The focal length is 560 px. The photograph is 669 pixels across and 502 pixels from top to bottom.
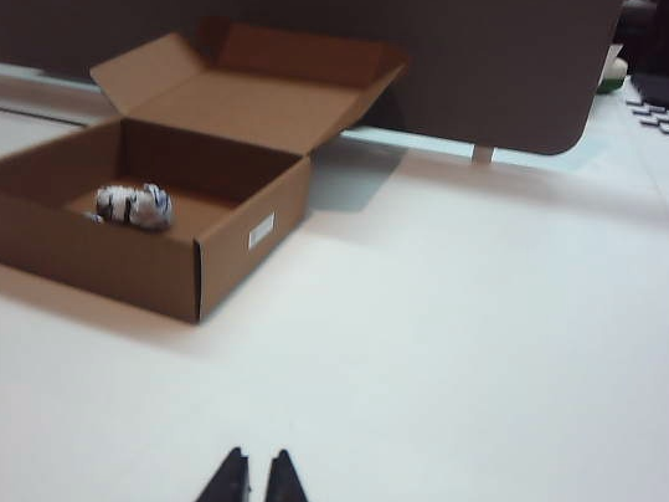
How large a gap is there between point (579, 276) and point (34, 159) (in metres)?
0.466

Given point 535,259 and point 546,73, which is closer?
point 535,259

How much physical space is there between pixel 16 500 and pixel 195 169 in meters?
0.344

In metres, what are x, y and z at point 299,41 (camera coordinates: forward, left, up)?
(0.675, 0.042, 0.249)

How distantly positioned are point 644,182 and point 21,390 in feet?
2.284

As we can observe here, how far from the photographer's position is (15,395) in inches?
11.99

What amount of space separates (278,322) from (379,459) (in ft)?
0.407

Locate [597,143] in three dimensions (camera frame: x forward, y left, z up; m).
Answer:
(0.822, -0.374, 0.153)

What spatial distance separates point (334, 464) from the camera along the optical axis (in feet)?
0.948

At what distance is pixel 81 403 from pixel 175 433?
57 millimetres

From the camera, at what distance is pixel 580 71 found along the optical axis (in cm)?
63.5

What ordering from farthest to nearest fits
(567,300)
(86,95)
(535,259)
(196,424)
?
(86,95) > (535,259) > (567,300) > (196,424)

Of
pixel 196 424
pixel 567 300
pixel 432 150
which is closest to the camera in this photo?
pixel 196 424

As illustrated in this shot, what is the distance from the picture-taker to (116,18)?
0.752m

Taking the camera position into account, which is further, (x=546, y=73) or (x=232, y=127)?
(x=546, y=73)

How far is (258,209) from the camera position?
415mm

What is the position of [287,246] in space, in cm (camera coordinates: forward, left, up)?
(47.7, 4.0, 0.4)

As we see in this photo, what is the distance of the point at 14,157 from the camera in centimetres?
44.9

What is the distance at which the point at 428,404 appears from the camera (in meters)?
0.333

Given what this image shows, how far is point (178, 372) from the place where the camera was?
33.4cm

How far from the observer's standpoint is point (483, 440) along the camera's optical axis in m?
0.314

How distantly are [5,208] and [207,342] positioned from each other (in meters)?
0.169
